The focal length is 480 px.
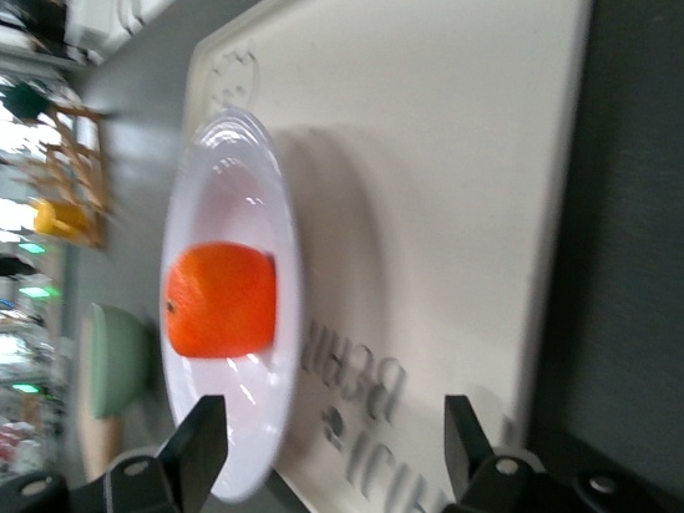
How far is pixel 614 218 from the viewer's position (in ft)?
0.424

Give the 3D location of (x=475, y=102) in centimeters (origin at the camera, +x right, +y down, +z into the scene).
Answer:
(4.8, -5.5, 16.9)

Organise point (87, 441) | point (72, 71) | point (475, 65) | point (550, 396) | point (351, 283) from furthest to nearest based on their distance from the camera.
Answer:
1. point (72, 71)
2. point (87, 441)
3. point (351, 283)
4. point (475, 65)
5. point (550, 396)

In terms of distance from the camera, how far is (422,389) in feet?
0.604

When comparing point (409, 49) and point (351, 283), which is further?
point (351, 283)

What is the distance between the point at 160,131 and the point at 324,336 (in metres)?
0.423

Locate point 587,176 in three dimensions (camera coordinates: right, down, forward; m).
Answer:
(0.071, -0.023, 0.136)

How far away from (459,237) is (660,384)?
0.078 m

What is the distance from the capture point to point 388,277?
20.6 cm

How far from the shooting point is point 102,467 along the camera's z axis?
2.460 ft

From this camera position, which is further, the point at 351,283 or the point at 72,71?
the point at 72,71

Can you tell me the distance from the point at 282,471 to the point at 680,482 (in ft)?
0.654

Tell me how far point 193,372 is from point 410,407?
0.624 ft

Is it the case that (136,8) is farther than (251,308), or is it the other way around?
(136,8)

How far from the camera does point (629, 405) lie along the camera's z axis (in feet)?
0.408

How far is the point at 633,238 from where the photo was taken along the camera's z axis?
125 mm

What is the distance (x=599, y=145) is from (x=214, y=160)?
23.4cm

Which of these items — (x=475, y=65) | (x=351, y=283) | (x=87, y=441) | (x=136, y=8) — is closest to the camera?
(x=475, y=65)

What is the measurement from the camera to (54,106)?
40.38 inches

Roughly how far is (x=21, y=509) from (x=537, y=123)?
16.4 cm

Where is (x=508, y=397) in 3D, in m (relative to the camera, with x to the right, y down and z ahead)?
(0.053, 0.045, 0.152)

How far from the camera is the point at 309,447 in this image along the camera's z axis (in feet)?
0.820

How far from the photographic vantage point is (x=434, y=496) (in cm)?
17.6
